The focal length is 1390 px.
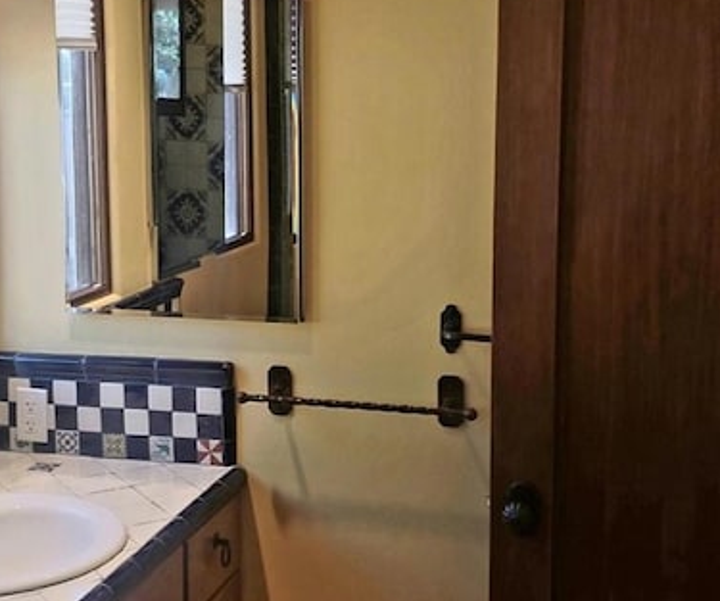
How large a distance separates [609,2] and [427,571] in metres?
1.12

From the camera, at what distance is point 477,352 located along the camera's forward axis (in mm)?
2610

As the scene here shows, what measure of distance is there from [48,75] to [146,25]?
246 mm

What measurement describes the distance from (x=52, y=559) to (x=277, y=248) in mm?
715

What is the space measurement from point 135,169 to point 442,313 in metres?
0.67

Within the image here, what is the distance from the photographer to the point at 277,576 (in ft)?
9.13

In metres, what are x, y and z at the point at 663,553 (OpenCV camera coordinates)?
(0.53, 0.44, 2.46)

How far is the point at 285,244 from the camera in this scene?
2.65 m

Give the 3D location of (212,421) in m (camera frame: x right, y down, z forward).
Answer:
(-0.29, 0.24, 2.76)

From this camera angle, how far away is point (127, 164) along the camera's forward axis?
2722mm

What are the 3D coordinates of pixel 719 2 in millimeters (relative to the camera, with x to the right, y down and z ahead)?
(583, -484, 2290)

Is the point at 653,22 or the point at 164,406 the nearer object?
the point at 653,22

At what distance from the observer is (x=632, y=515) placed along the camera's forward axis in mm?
2455

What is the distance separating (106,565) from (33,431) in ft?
2.23

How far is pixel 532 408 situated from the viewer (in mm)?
2436

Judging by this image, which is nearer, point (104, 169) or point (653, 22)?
point (653, 22)

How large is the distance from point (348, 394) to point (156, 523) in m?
0.47

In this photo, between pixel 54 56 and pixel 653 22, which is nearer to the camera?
pixel 653 22

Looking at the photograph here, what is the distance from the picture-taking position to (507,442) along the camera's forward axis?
2.46m

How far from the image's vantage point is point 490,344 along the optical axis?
2.58 meters

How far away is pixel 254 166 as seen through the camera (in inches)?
104
